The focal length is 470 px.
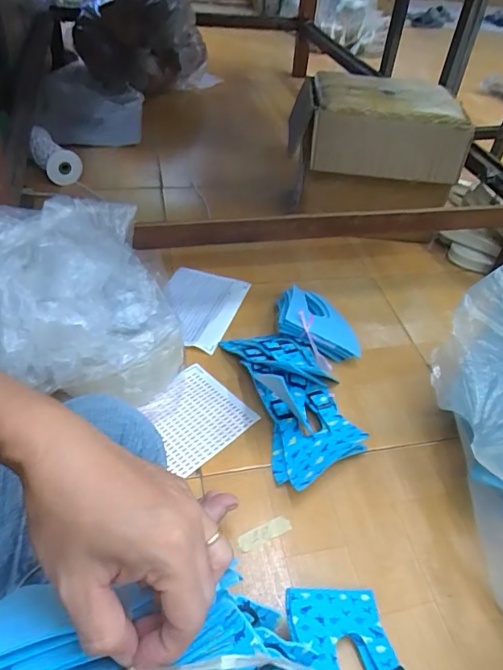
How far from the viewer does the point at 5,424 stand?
23.3 cm

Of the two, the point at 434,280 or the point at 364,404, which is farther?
the point at 434,280

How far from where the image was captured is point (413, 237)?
1.081 meters

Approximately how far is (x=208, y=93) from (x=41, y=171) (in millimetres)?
772

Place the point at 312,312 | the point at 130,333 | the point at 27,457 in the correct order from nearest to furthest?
the point at 27,457 < the point at 130,333 < the point at 312,312

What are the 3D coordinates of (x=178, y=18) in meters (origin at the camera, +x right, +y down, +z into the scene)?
(-0.228, -0.993, 1.514)

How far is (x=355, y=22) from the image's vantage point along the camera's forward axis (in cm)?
207.6

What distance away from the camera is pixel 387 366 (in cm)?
78.7

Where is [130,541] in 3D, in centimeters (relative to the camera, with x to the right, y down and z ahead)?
(-5.5, 9.5, 21.6)

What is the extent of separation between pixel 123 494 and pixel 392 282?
837 millimetres

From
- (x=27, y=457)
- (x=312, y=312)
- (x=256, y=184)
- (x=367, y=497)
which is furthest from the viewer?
(x=256, y=184)

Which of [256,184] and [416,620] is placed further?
[256,184]

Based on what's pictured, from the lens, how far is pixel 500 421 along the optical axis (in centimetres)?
51.6

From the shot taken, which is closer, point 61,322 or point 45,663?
point 45,663

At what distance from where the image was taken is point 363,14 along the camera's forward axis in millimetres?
2111

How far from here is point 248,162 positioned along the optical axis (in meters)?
1.275

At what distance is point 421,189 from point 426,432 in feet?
1.775

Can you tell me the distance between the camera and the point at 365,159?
927 millimetres

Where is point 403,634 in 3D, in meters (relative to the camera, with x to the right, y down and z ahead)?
(0.165, 0.325, 0.501)

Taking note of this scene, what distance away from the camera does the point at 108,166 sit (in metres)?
1.268

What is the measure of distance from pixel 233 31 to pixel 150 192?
3.313 feet

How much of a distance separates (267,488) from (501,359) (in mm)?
334

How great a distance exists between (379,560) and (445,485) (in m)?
0.152
